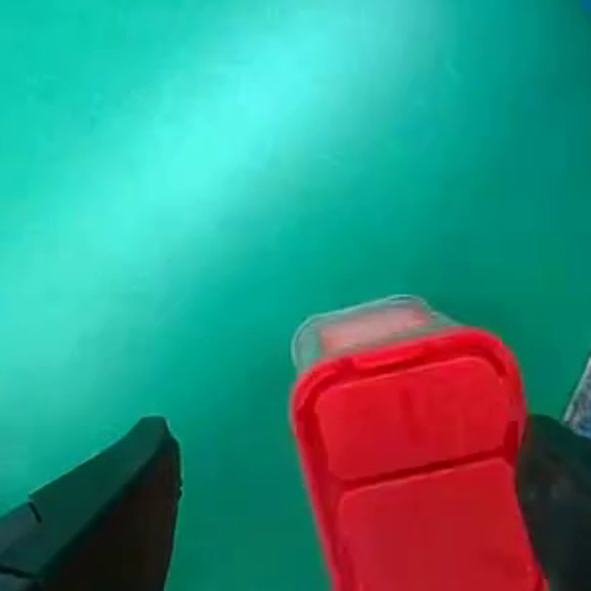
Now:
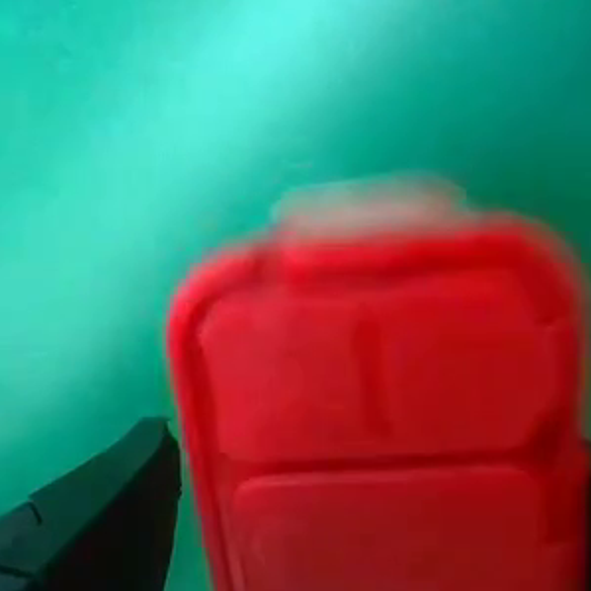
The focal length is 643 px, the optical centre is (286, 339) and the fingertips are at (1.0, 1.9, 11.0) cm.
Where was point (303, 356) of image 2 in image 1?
[372, 412]
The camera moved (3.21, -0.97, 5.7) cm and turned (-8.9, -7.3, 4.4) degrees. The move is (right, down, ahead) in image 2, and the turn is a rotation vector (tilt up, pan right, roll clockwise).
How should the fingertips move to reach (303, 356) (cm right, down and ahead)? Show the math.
Same point in image 1: (372, 412)
Lens distortion: small
Corrected for the turn = (372, 412) rotated by (8.9, 7.3, -4.4) degrees = (458, 302)
Shift in x = 458 - 303 = 155 px
Pixels from centre = 458 - 286 = 172 px
Depth = (focal length · move right - pixels from centre · move ahead) / shift = (643 · 3.21 - 172 · 5.7) / 155 = (2064.03 - 980.4) / 155 = 1083.63 / 155 = 7.0 cm
Right of the camera = (x - centre x) · depth / focal length = (303 - 286) · 7.0 / 643 = 0.2 cm
Down from the camera = (y - centre y) · depth / focal length = (356 - 339) · 7.0 / 643 = 0.2 cm
Offset = (right, down, depth) - fingertips = (0.2, 0.2, 7.0) - (1.0, 1.9, 11.0) = (-0.8, -1.7, -4.0) cm
Would closing now pinch that exact spot? no
